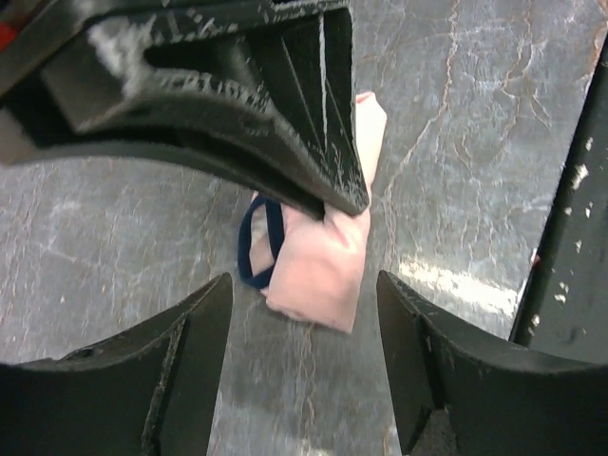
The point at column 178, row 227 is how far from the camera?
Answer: about 20.6 cm
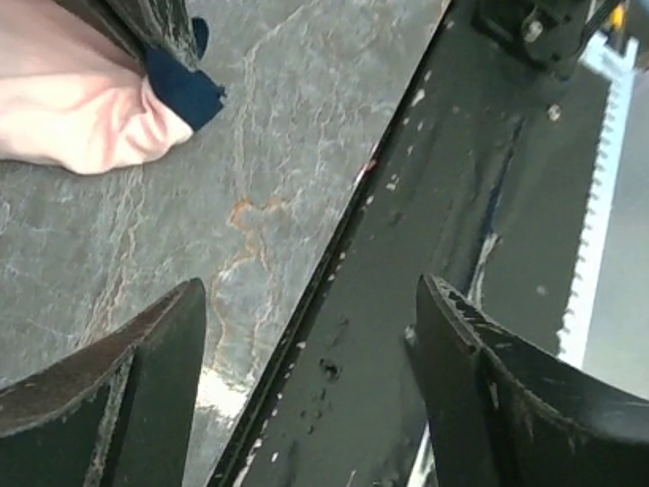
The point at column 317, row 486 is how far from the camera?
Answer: about 22.6 cm
